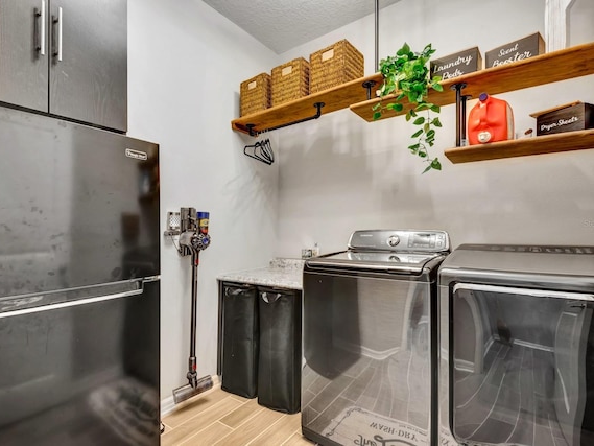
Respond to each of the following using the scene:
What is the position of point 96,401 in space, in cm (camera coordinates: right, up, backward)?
(-89, -79, -135)

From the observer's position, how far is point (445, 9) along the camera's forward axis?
227 centimetres

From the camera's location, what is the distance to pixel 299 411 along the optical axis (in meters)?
2.12

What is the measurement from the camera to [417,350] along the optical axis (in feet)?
4.87

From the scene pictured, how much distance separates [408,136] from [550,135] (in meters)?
0.97

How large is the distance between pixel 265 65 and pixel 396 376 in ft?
9.16

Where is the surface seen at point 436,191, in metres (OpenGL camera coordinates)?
(1.01, 0.23, -2.28)

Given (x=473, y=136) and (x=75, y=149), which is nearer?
(x=75, y=149)

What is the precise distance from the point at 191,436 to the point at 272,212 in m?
1.87

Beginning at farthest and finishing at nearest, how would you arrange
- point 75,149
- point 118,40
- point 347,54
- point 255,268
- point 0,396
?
point 255,268, point 347,54, point 118,40, point 75,149, point 0,396

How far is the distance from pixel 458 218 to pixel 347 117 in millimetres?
1232

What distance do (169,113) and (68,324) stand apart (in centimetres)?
144

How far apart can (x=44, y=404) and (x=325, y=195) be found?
2.25 meters

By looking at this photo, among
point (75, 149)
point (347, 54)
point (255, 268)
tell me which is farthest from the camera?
point (255, 268)

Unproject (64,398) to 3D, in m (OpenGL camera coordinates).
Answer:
(-0.95, -0.72, -1.24)

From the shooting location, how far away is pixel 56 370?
122 cm

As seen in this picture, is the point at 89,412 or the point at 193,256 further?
the point at 193,256

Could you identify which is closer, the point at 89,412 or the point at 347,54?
the point at 89,412

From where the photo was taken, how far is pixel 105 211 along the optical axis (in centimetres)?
141

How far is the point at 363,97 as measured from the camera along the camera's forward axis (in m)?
2.22

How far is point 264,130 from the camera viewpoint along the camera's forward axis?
9.04 ft

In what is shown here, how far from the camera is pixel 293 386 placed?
2.09 metres

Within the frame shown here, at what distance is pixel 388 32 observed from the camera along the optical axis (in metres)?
2.49
